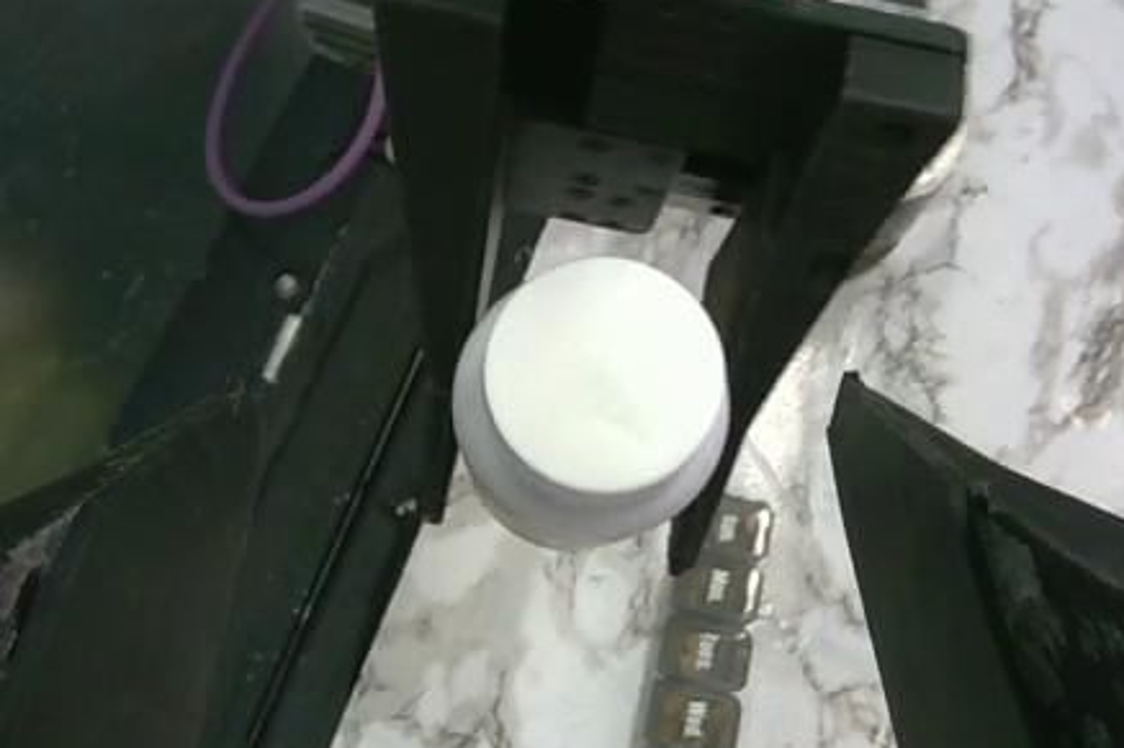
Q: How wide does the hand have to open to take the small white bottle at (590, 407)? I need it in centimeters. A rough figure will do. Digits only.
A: 5
